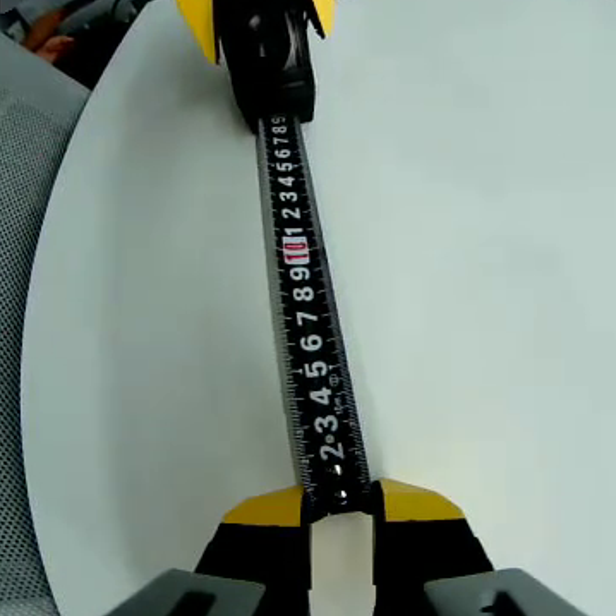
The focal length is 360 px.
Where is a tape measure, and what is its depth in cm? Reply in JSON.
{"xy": [320, 405], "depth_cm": 12.4}
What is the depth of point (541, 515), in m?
0.116
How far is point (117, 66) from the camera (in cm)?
24.7
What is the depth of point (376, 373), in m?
0.139
